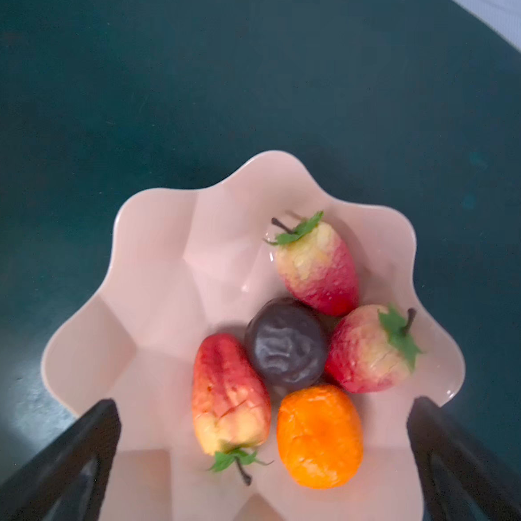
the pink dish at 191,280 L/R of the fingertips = left
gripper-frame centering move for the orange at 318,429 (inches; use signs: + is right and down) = (1.7, 3.9)
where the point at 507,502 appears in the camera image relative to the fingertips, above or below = below
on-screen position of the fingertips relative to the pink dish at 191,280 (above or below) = below
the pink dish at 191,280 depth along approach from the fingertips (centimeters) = 14.2
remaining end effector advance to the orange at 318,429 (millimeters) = 67
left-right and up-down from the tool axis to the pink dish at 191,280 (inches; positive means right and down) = (-1.9, 1.5)
